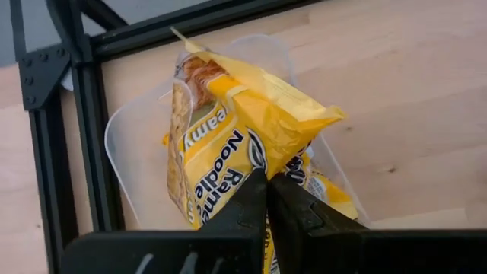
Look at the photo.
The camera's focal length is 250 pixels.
The gap between the jaw tips and the yellow Maruchan packet at (247, 122) is about 2.9 centimeters.
The gap between the jaw tips and the black frame rail at (78, 55) is about 23.7 centimeters.
